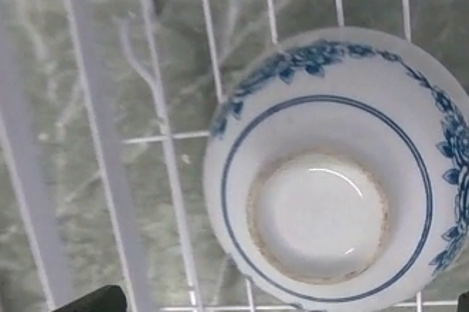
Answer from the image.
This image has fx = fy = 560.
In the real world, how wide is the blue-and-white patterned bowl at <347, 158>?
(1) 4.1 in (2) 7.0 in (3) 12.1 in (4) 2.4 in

1

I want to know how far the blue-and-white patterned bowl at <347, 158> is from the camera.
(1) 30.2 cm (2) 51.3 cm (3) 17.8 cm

3

